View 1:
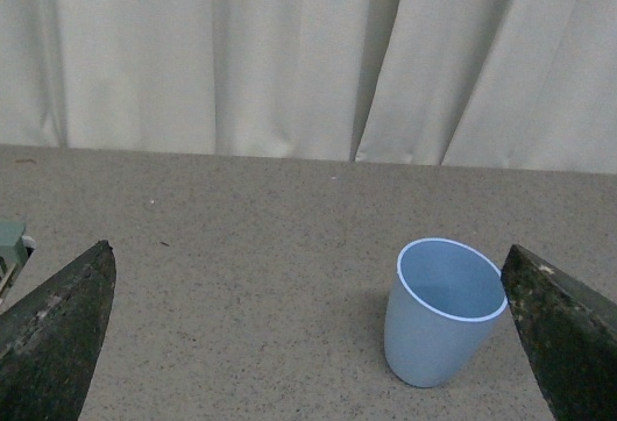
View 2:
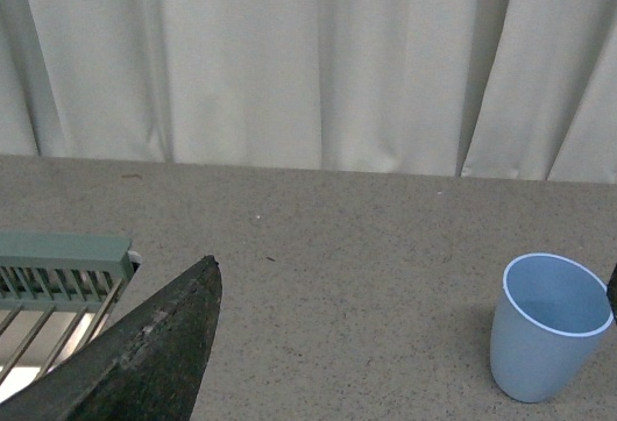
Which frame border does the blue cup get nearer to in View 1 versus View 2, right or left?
Left.
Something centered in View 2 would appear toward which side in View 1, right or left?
Left.
